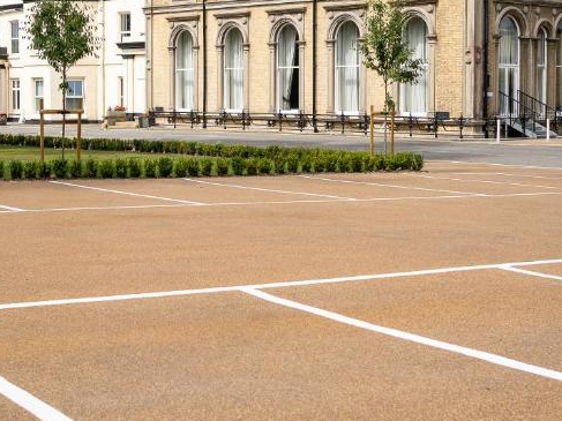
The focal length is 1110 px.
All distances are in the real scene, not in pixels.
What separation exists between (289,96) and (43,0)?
16.8 meters

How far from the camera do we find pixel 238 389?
6.14 metres

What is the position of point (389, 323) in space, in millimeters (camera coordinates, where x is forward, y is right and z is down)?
(7869, 755, 787)

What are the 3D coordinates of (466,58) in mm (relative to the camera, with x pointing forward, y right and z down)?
(38644, 6439, -5285)

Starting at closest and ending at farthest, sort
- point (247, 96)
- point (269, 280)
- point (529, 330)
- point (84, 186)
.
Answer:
point (529, 330), point (269, 280), point (84, 186), point (247, 96)

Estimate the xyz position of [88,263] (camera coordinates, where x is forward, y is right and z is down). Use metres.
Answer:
(10.43, -1.81, 0.50)

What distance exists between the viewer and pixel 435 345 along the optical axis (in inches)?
284

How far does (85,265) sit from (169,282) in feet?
3.89

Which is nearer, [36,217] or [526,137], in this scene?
[36,217]

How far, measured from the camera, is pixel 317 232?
12921 mm

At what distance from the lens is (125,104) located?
185 ft

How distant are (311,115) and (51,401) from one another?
38.4 meters

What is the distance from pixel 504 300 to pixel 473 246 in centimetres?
311

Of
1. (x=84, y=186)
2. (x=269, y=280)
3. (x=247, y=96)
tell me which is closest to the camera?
(x=269, y=280)

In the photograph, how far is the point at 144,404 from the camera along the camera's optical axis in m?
5.83

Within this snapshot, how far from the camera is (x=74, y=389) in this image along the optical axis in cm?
609

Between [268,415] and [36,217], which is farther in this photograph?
[36,217]

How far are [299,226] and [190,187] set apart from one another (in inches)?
237

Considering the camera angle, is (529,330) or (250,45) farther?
(250,45)

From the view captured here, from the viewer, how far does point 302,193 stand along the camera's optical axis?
59.6 feet

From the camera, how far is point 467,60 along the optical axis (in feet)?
127

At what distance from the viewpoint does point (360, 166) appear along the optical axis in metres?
23.2

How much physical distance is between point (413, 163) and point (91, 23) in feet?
116
